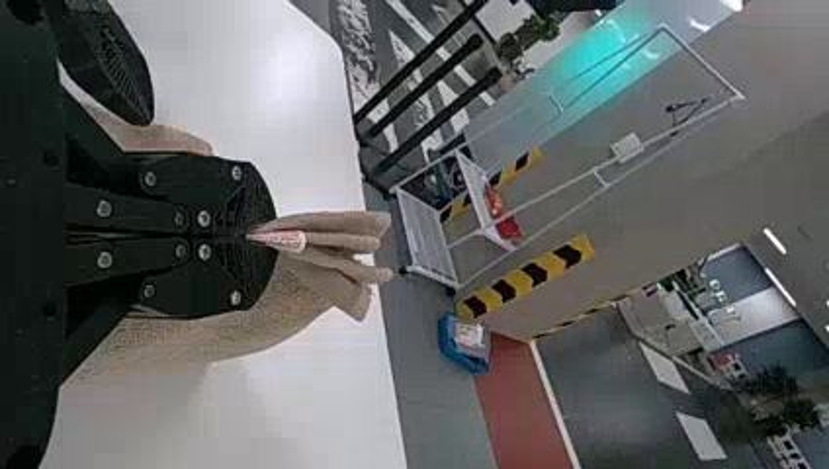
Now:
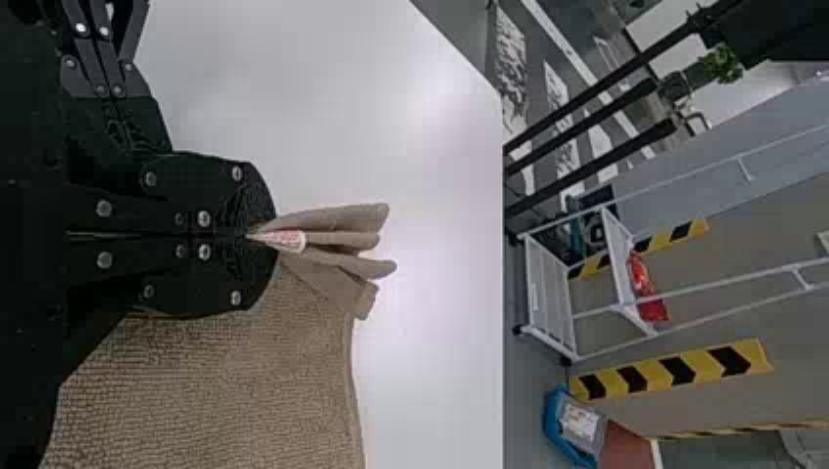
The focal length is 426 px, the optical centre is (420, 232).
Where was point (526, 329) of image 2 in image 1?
[411, 268]
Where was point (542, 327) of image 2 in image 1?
[424, 264]
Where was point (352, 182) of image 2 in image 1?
[226, 104]
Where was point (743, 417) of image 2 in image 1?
[585, 301]
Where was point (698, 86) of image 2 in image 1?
[528, 45]
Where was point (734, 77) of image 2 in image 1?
[554, 35]
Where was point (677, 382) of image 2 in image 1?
[536, 282]
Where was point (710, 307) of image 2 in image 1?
[550, 217]
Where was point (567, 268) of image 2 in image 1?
[438, 212]
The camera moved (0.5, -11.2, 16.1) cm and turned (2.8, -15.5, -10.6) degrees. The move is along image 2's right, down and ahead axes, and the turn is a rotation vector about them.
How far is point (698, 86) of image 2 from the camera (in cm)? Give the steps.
Same point in image 1: (528, 45)
Lens distortion: small
Without the rotation = (528, 45) rotated by (-2.8, 15.5, 10.6) degrees = (695, 84)
Shift in x = 695 − 698 = -3 px, too small to triangulate
Depth ≈ 880.4 cm
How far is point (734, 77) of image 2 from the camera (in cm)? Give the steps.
Same point in image 1: (554, 35)
Lens distortion: small
Without the rotation = (554, 35) rotated by (-2.8, 15.5, 10.6) degrees = (730, 76)
Shift in x = 730 − 734 = -4 px, too small to triangulate
Depth ≈ 850.8 cm
